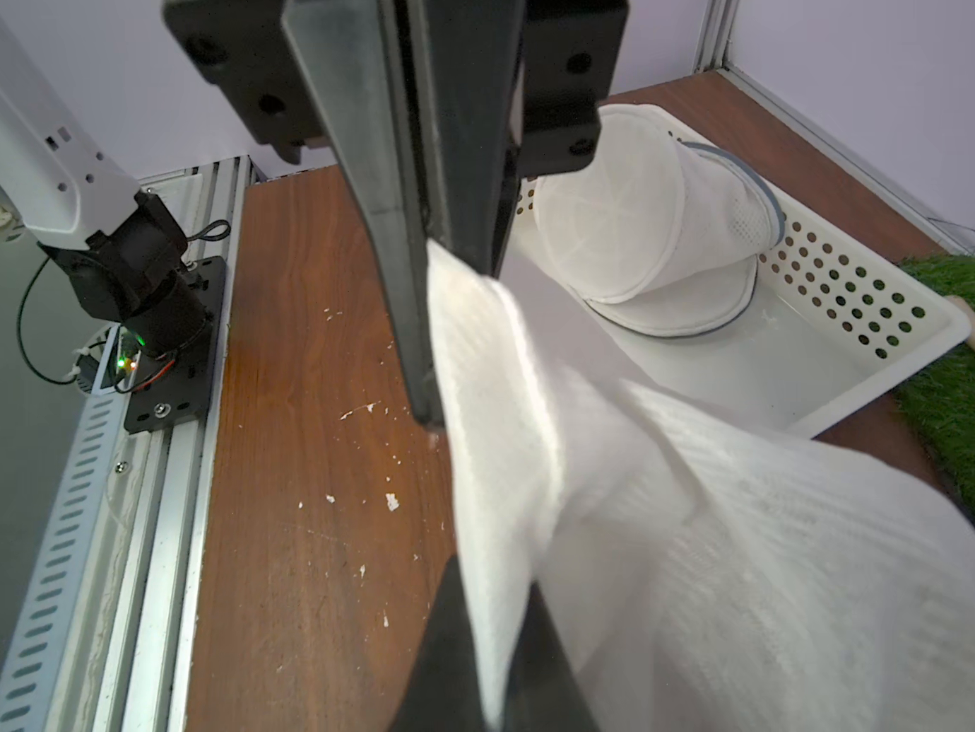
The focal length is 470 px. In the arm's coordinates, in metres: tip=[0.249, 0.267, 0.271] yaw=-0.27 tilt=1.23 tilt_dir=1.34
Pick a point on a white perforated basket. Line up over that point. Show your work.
White perforated basket: at (843, 323)
Going straight down, the gripper lands at: (470, 581)
Gap right in the picture ≈ 0.283 m
Gap up in the picture ≈ 0.233 m
Picture right, in the arm's axes = (cos(yaw), sin(yaw)) = (cos(-0.27), sin(-0.27)) = (0.964, -0.267)
Picture up, in the arm's axes = (-sin(yaw), cos(yaw)) = (0.267, 0.964)
Move = gap right * picture right + gap up * picture up = 0.283 * (0.964, -0.267) + 0.233 * (0.267, 0.964) = (0.335, 0.149) m
New position = tip + move = (0.249, 0.267) + (0.335, 0.149) = (0.584, 0.416) m
Length of the move = sqrt(0.335^2 + 0.149^2) = 0.367 m
Lined up to begin with (within 0.02 m)? 0.367 >= 0.02, so no
